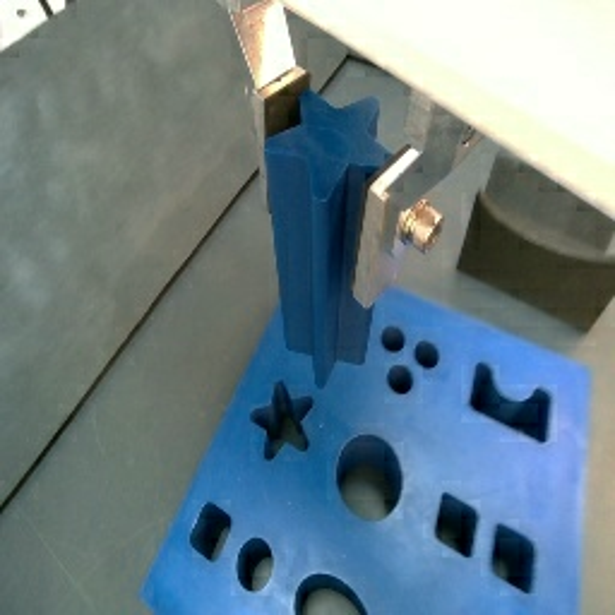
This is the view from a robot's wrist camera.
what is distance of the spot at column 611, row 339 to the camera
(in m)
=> 0.327 m or so.
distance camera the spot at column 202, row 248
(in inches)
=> It's roughly 16.6 in from the lens.
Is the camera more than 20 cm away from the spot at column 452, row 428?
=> Yes.
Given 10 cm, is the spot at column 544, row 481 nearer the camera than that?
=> No.
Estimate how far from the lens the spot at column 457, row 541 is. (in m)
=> The depth is 0.251 m.
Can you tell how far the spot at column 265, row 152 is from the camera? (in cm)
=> Maybe 12.4 cm.
